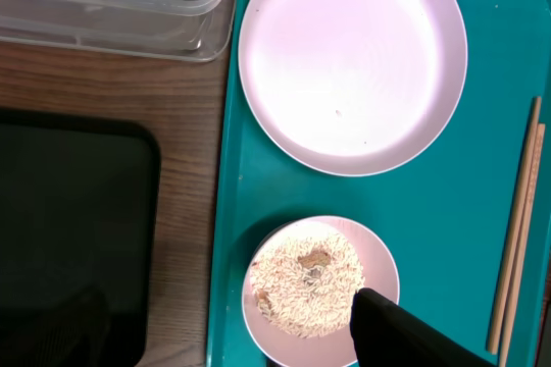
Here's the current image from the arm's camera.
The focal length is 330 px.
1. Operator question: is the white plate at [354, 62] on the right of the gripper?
Yes.
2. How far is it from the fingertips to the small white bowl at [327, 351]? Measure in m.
The gap is 0.209 metres.
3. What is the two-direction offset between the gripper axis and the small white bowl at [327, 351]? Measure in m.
The gripper should go 0.076 metres right and 0.163 metres down.
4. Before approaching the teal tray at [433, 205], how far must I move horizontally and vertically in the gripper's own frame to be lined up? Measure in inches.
The in-plane displacement from the gripper axis to the teal tray at [433, 205] amounts to 7.1 inches right and 2.9 inches down.
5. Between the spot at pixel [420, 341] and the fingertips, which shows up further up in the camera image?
The fingertips are further up in the camera image.
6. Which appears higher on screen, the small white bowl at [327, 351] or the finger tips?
The finger tips are higher in the image.
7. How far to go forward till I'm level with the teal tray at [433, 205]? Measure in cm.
Approx. 18.6 centimetres.
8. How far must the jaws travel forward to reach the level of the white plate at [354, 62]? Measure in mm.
It's 221 millimetres.
